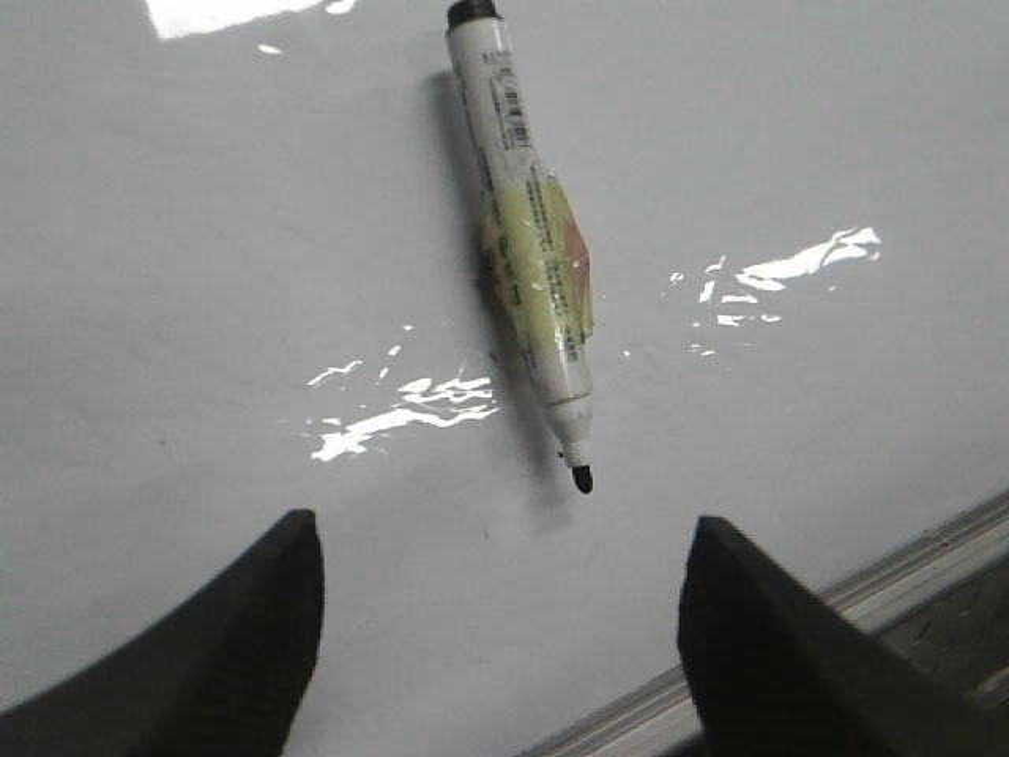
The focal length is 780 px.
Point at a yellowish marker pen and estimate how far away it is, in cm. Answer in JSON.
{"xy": [533, 245], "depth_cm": 19.6}
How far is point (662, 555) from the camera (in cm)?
22.5
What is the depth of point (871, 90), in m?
0.25
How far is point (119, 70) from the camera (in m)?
0.20
